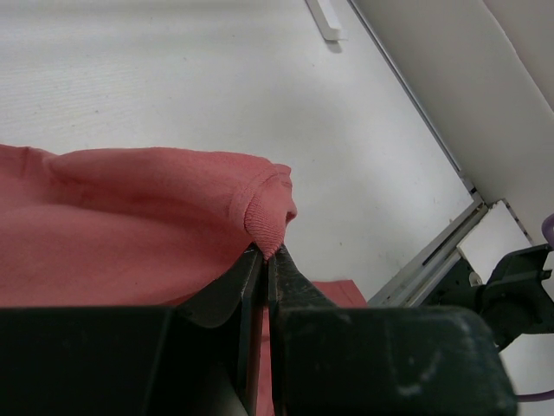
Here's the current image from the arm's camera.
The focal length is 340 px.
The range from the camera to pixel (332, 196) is 42.4 cm.
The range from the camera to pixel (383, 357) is 3.1 cm.
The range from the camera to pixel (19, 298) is 21.5 cm.
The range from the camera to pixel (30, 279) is 21.5 cm.
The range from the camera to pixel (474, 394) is 2.8 cm.
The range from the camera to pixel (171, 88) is 36.3 cm.
